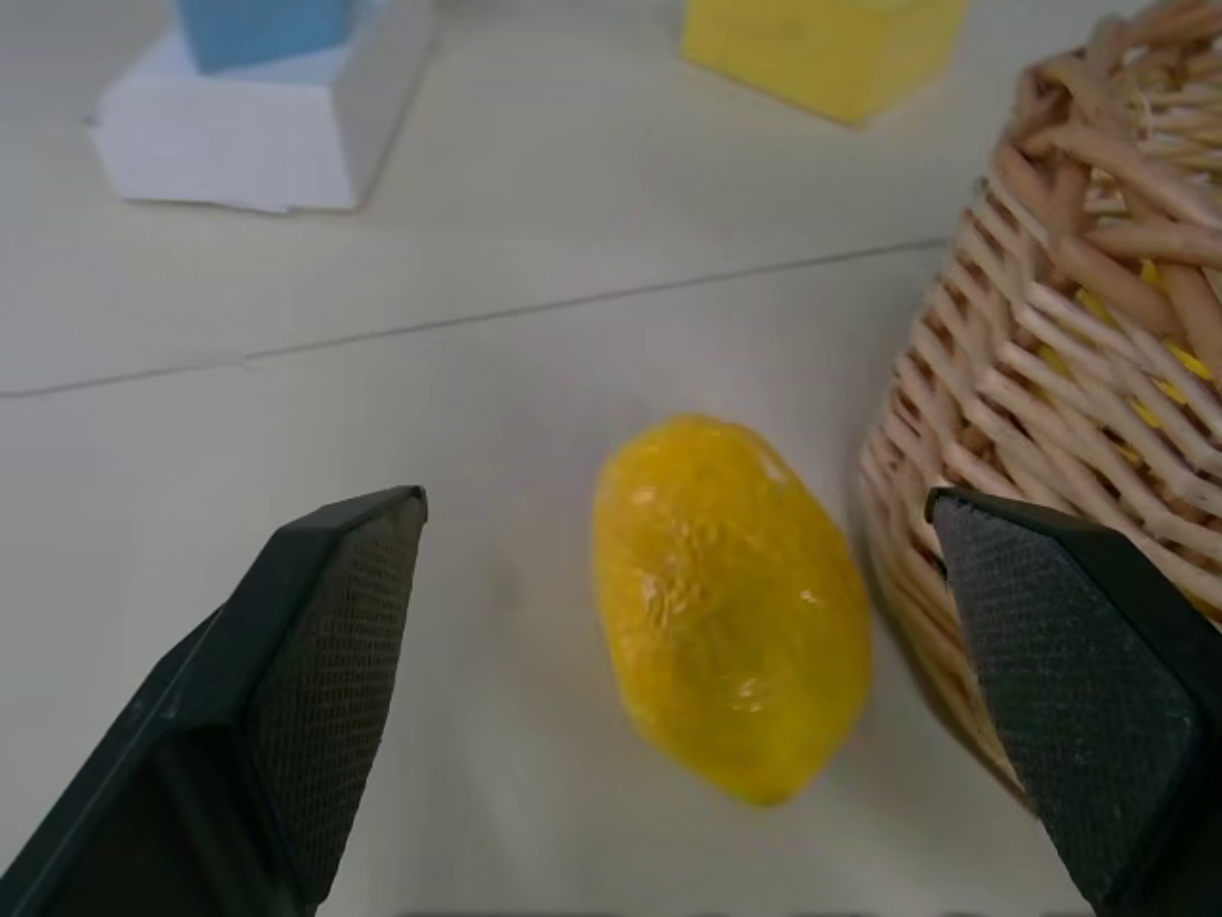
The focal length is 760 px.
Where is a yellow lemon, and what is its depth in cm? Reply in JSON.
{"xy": [734, 633], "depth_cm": 12.6}
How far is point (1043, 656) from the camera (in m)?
0.08
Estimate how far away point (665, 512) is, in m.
0.13
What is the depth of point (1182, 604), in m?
0.07
